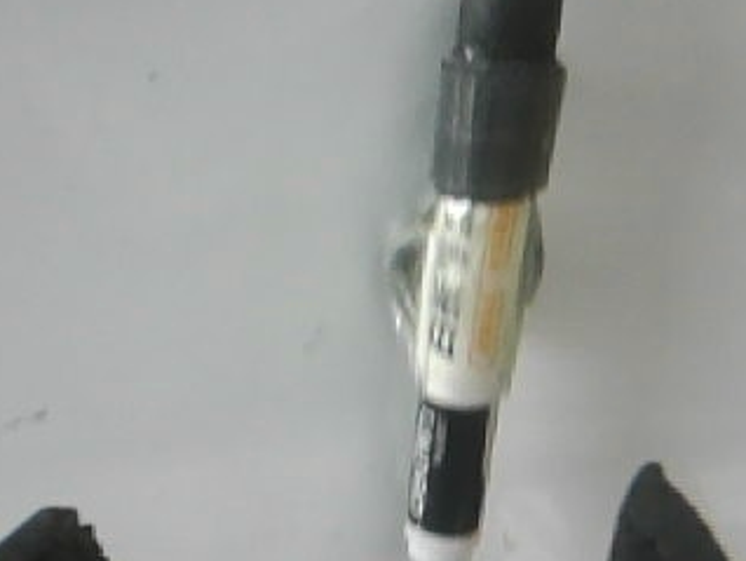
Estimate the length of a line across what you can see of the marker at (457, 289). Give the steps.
Real size ~ 1.8 cm
Endpoints: (419, 285), (524, 297)
Size in the image = sqrt((524 - 419)**2 + (297 - 285)**2) = 106 px
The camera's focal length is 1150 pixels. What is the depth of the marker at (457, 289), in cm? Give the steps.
Depth = focal length * real size / size in the image = 1150 * 1.8 / 106 = 19.5 cm
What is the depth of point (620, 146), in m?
0.21
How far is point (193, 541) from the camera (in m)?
0.25
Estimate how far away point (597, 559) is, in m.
0.25
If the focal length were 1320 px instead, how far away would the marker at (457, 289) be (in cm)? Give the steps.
Depth = focal length * real size / size in the image = 1320 * 1.8 / 106 = 22.4 cm
